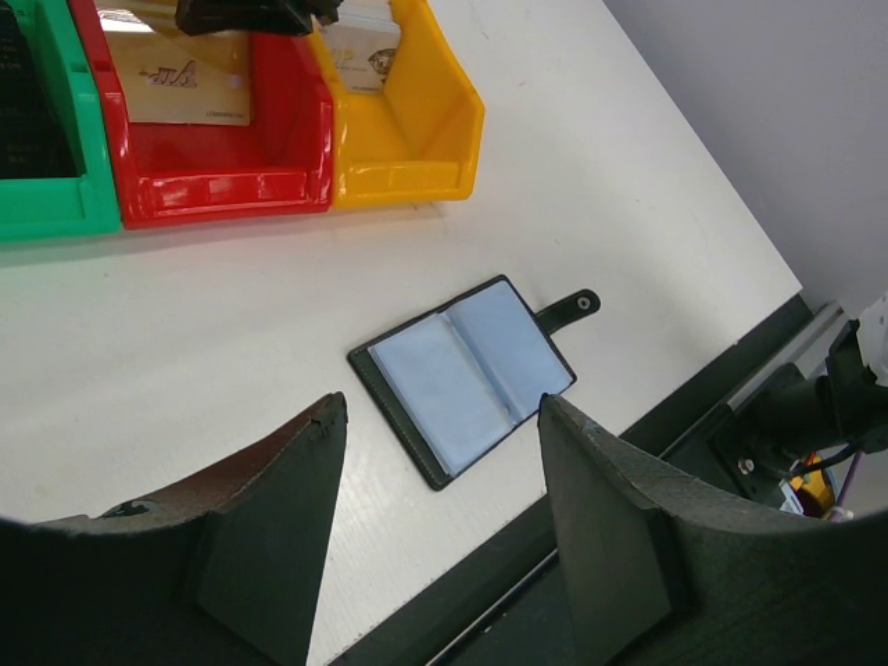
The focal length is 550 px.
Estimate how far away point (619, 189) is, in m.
0.573
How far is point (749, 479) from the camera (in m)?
0.469
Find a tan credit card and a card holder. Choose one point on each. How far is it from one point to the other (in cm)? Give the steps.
Tan credit card: at (176, 77), depth ≈ 33.5 cm
Card holder: at (454, 378), depth ≈ 36.2 cm
Difference in the image plane ≈ 25.6 cm
Depth difference = 36.2 - 33.5 = 2.7 cm
Total distance = √(difference in the image plane² + depth difference²) = √(25.6² + 2.7²) = 25.7 cm
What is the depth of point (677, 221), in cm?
60.3
